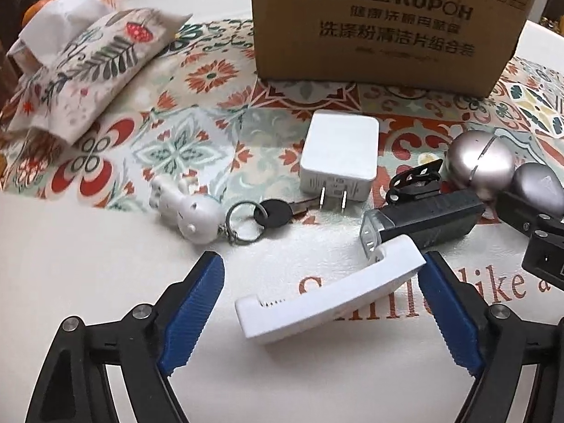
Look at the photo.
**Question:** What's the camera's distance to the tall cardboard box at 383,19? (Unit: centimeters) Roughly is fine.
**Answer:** 18 cm

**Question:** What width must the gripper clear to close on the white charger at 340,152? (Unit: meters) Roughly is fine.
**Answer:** 0.04 m

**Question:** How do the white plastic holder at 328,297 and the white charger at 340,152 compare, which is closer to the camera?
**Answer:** the white plastic holder

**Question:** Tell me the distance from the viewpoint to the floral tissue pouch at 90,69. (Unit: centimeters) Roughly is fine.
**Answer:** 18 cm

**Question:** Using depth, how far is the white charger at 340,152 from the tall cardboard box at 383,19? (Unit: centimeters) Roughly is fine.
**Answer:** 11 cm

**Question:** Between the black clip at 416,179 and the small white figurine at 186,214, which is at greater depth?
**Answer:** the black clip

